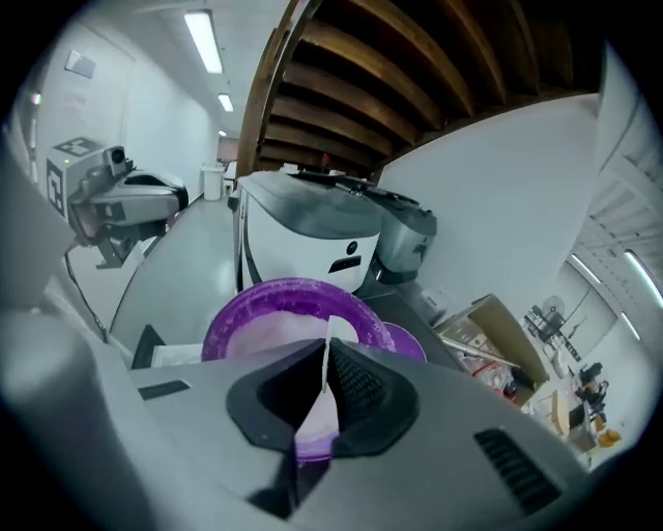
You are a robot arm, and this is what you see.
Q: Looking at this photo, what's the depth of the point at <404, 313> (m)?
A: 0.427 meters
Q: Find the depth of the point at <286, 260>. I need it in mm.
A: 451 millimeters
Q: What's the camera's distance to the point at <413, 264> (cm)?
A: 105.8 centimeters
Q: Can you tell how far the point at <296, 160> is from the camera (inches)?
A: 54.6 inches
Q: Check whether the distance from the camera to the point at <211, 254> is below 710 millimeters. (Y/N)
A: N
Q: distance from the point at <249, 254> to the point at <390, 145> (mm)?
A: 1611 millimeters
